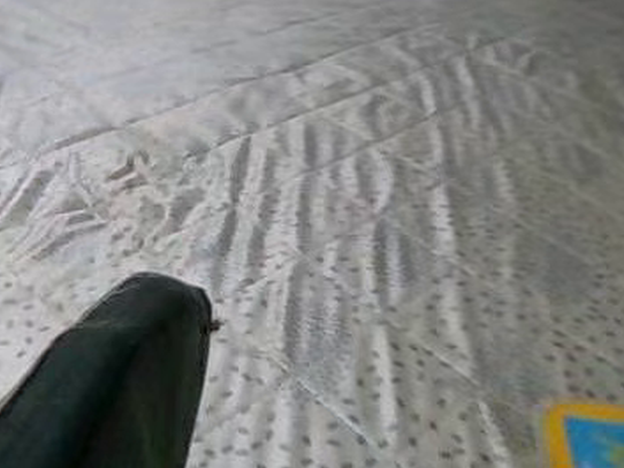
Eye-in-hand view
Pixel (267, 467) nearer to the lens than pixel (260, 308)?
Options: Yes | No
Yes
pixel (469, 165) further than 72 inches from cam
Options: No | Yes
No
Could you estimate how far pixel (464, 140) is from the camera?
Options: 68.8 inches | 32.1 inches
32.1 inches
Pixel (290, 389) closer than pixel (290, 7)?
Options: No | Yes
Yes
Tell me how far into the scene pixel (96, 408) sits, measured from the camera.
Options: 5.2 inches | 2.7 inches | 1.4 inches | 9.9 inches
2.7 inches
